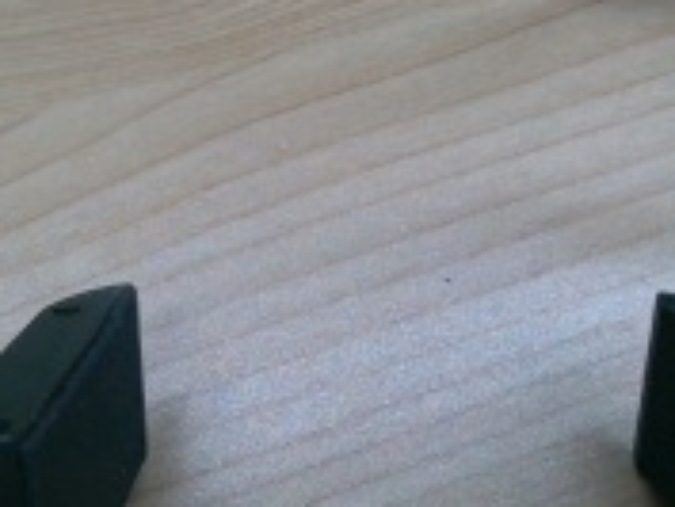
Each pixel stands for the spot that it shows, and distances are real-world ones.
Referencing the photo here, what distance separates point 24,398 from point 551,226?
86mm

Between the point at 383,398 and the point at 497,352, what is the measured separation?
18 mm

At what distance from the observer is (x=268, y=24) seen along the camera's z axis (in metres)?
0.150

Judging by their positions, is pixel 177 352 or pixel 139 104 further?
pixel 139 104

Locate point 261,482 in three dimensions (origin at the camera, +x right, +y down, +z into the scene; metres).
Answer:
(-0.010, 0.030, 0.107)

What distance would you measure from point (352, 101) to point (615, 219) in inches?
1.84

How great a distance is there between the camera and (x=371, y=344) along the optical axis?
0.387 feet

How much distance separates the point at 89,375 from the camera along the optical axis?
77 millimetres

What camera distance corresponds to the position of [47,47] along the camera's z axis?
14.5 centimetres

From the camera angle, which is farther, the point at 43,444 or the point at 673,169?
the point at 673,169

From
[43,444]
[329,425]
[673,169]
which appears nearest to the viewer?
[43,444]

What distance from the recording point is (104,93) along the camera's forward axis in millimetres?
141

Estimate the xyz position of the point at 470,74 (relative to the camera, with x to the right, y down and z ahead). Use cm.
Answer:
(2.3, -3.1, 14.5)

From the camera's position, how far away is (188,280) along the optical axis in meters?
0.122

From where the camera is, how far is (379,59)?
0.146 metres

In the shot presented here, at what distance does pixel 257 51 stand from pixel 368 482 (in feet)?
0.256

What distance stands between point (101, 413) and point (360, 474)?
4.1 centimetres

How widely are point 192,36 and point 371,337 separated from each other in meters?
0.066

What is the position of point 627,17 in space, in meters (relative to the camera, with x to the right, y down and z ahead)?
(0.052, -0.042, 0.153)

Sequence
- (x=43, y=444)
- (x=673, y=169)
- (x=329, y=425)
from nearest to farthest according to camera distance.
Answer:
1. (x=43, y=444)
2. (x=329, y=425)
3. (x=673, y=169)

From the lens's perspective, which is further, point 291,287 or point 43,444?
point 291,287

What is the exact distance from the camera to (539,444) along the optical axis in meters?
0.111

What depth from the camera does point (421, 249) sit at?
126 mm
